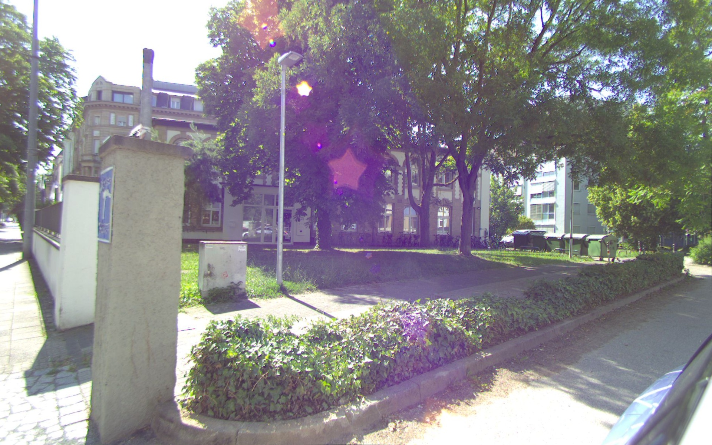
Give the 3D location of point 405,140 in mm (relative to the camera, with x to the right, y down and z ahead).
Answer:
(1159, -1599, 7855)

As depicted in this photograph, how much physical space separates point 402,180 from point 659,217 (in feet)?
76.8

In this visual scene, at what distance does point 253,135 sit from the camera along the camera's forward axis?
44.3 ft

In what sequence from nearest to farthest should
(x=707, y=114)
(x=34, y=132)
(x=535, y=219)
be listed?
(x=707, y=114), (x=34, y=132), (x=535, y=219)

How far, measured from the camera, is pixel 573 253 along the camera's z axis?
18.5m

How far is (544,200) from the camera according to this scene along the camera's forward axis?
2121 inches

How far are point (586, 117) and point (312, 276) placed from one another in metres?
6.76

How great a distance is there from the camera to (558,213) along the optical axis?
51.4m

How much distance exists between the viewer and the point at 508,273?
11.1 m

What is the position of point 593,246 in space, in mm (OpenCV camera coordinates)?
(13806, 1536, 20981)

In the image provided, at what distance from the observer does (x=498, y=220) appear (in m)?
45.5

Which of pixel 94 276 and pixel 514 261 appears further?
pixel 514 261

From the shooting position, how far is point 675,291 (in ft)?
32.4

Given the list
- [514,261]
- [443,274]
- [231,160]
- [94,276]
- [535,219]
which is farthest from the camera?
[535,219]

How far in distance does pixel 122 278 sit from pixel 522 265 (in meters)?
12.6

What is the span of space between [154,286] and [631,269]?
1023 centimetres

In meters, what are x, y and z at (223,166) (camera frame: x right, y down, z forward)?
(-6.51, -2.53, 18.74)

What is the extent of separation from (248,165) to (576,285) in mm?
15112

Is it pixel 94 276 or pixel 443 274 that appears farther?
pixel 443 274

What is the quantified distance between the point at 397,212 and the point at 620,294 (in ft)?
68.2

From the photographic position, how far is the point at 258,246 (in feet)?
67.5

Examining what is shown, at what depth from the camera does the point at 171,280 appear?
24.4 feet

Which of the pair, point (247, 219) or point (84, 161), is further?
point (84, 161)
